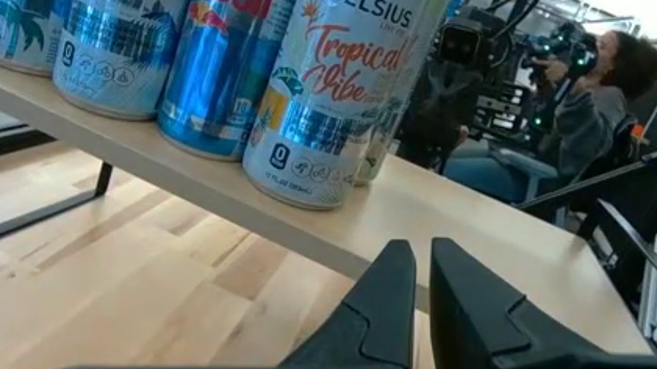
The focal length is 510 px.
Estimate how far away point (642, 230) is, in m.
0.736
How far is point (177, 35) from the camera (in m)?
0.251
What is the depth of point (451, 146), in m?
0.745
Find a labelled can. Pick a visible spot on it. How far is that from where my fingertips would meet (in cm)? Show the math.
Where the fingertips would meet: at (416, 266), depth ~ 11.0 cm
Labelled can: at (351, 42), depth ~ 21.4 cm
Forward = object depth - fingertip depth = 21.4 - 11.0 = 10.4 cm
Right of the fingertips ~ -1.8 cm
Down from the fingertips ~ -7.6 cm
Distance = sqrt(forward**2 + right**2 + down**2) = sqrt(10.4**2 + (-1.8)**2 + (-7.6)**2) = 13.0 cm
